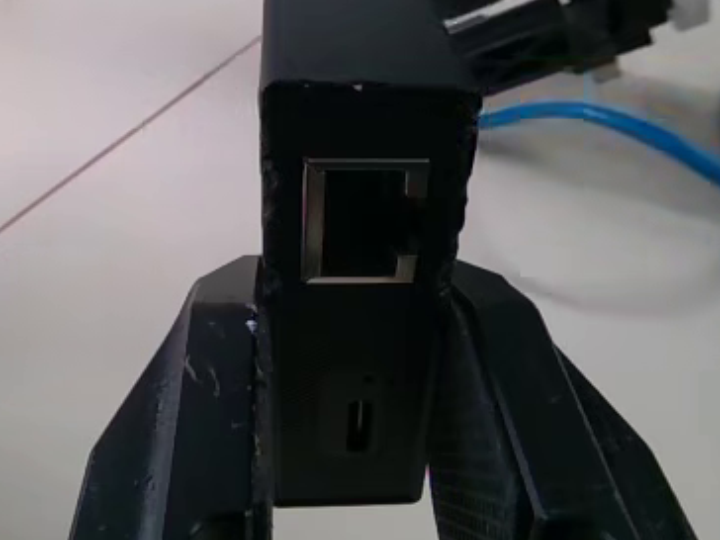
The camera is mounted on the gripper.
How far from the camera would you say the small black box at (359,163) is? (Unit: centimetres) Maybe 7.5 cm.
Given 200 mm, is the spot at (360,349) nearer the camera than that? yes
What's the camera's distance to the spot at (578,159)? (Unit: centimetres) The spot at (578,159) sits about 27.3 cm away.
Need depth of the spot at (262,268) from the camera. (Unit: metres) It's about 0.082 m away.
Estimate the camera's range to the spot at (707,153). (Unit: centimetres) Looks like 27.9 cm.
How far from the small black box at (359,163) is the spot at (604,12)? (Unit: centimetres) It's about 20.3 cm.
